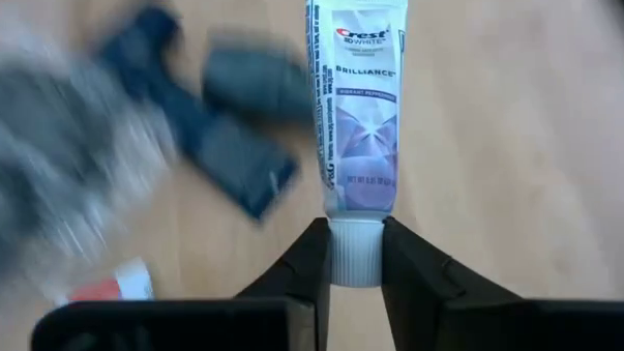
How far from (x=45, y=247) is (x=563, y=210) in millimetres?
324

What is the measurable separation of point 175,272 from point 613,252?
0.979 ft

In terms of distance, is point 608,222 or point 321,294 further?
point 608,222

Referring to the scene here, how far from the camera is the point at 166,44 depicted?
19.9cm

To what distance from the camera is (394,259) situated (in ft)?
0.264

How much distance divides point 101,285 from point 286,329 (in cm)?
17.0

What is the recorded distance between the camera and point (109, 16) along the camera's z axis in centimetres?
22.0

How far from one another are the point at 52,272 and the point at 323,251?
0.505 ft

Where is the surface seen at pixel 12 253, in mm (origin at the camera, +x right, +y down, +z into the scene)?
(-136, 35, 154)

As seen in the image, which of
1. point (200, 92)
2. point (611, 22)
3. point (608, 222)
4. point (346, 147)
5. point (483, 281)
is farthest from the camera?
point (611, 22)

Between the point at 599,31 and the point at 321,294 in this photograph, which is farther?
the point at 599,31

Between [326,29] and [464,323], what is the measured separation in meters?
0.082

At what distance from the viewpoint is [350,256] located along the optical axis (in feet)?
0.305

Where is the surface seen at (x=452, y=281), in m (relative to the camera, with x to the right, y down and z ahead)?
(0.027, 0.020, 0.064)

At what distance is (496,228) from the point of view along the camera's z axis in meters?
0.225

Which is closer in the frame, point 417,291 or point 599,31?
point 417,291

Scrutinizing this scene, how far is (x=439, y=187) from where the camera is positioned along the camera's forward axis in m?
0.227

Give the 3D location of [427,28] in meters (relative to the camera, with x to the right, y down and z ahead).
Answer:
(0.098, -0.124, 0.279)

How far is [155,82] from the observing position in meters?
0.185

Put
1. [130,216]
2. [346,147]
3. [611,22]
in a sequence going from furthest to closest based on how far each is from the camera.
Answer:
[611,22]
[130,216]
[346,147]

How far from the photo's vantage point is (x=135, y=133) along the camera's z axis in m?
0.183

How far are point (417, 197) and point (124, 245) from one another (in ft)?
0.573

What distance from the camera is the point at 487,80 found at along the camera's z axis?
273mm
